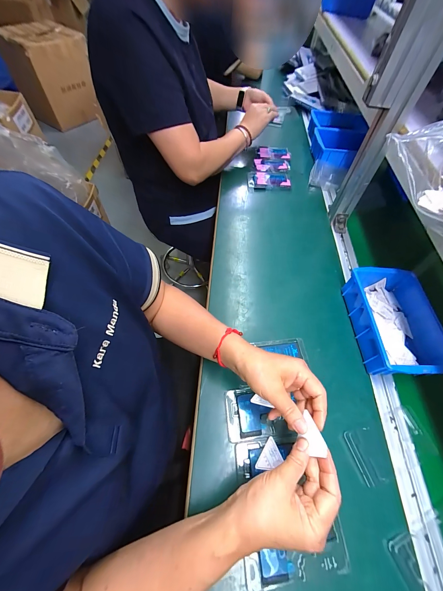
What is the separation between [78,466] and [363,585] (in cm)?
36.7

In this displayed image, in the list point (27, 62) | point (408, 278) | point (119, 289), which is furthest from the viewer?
point (27, 62)

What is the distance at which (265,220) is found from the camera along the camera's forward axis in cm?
61.9

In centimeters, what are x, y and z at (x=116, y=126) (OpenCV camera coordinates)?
(-26.4, -43.2, 62.9)

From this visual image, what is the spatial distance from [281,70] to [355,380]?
132.8 centimetres

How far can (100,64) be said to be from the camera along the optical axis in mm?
541

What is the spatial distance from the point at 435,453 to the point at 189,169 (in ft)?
2.39

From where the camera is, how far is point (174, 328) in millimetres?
392

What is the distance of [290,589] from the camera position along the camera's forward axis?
0.891ft

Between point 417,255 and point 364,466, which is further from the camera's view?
point 417,255

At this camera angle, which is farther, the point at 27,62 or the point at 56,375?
the point at 27,62

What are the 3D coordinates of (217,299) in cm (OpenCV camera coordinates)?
(-0.6, 0.8, 49.5)

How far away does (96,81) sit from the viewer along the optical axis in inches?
22.79

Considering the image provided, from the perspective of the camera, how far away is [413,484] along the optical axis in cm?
32.3

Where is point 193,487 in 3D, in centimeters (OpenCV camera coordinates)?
(-3.7, 26.8, 33.4)

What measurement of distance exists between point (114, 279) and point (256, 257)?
0.34 metres

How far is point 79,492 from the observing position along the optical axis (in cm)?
20.6

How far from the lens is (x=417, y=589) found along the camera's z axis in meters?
0.27

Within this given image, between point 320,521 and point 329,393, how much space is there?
200 mm

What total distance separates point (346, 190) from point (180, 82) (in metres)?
0.45

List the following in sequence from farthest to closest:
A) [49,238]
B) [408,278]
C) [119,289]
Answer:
[408,278] → [119,289] → [49,238]

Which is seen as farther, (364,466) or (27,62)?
(27,62)

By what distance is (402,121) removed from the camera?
410mm
